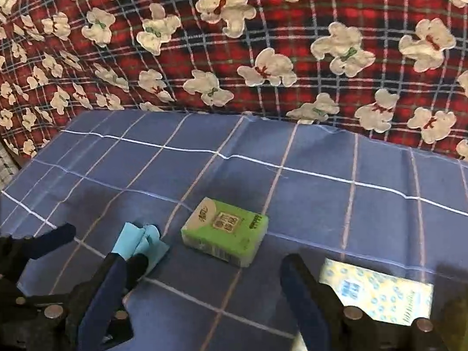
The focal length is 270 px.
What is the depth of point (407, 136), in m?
0.294
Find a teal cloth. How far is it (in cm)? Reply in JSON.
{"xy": [140, 242], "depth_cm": 25.6}
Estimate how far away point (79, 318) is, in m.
0.069
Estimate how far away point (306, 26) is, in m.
0.247
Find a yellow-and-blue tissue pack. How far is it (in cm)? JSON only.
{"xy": [382, 296], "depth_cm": 13.8}
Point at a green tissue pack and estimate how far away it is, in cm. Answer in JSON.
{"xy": [225, 235], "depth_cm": 23.3}
